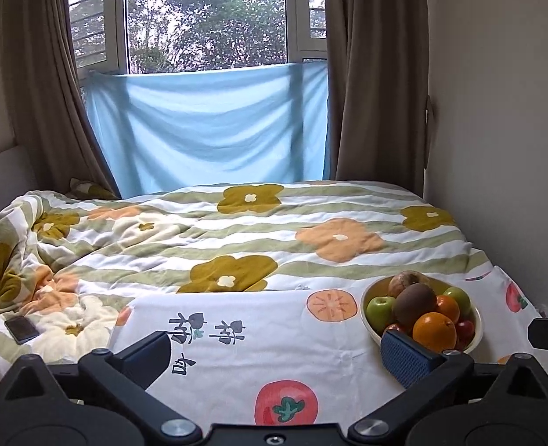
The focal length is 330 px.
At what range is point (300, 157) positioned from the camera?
180.9 centimetres

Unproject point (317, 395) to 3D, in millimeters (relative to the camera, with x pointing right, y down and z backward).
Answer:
(54, 211, -362)

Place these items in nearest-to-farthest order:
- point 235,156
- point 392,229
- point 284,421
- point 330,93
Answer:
point 284,421, point 392,229, point 330,93, point 235,156

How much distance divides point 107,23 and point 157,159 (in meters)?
0.862

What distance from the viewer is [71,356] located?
24.35 inches

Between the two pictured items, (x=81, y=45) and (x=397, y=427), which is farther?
(x=81, y=45)

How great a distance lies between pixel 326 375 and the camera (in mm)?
391

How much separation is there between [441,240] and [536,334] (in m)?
0.956

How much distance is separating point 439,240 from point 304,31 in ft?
4.114

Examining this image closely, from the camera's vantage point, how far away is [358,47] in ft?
4.501

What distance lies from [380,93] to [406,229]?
0.759 m

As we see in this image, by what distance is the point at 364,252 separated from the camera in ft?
3.341

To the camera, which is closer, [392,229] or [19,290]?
[19,290]

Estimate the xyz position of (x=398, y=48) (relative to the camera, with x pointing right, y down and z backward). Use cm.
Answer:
(60.7, -88.7, -138.3)

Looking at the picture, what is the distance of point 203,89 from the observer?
1.600 m

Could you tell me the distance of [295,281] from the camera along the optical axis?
2.875ft

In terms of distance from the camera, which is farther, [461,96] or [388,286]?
[461,96]

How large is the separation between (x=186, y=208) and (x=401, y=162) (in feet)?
3.676

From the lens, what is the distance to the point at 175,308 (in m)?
0.522

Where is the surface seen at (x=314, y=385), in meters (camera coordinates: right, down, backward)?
(0.051, 0.205, -0.377)

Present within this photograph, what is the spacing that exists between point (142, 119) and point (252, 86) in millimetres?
616

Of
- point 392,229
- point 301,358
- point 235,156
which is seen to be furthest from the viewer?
point 235,156

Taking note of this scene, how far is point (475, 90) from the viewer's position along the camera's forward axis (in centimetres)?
109.0
